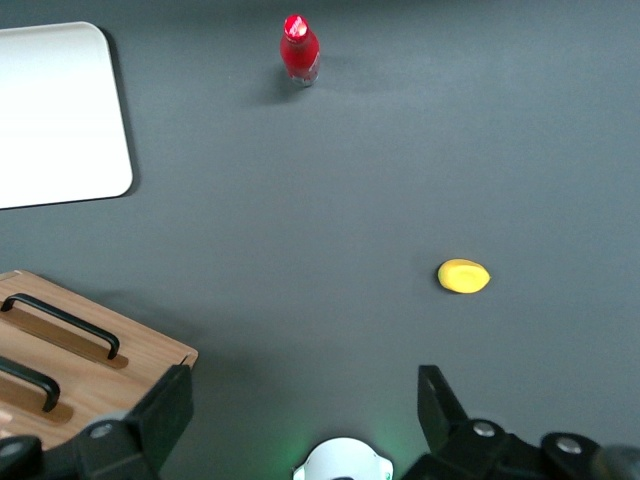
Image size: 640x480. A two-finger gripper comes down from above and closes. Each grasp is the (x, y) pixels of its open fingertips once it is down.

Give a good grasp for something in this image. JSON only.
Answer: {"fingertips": [[455, 253], [464, 294]]}

